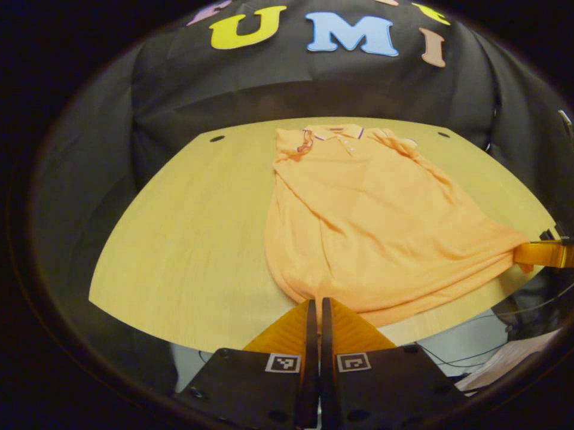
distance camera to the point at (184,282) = 215 mm
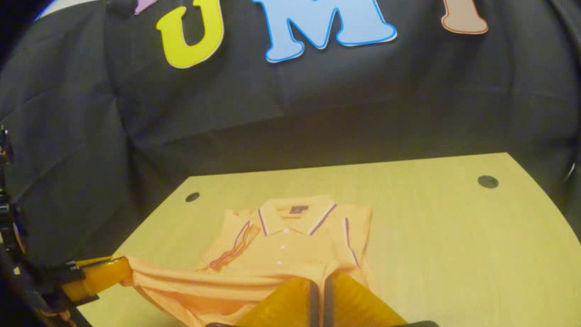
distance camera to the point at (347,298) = 100 mm
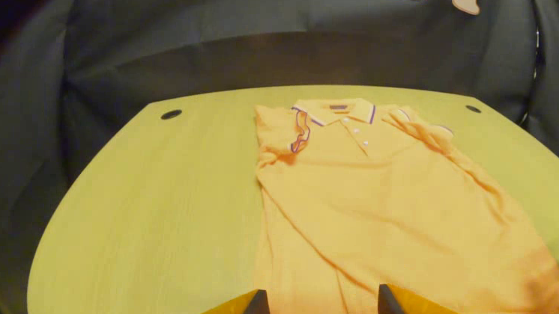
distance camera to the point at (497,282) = 132 mm
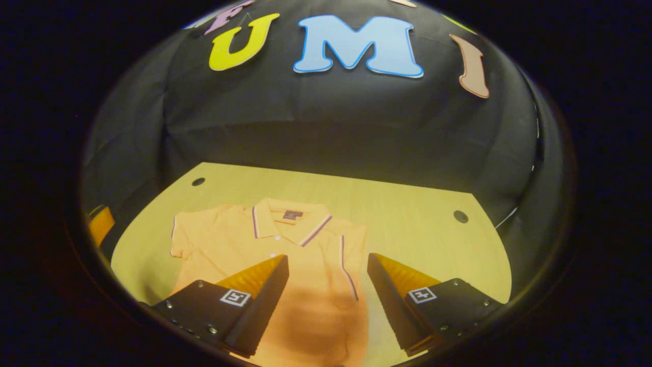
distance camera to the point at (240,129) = 464 mm
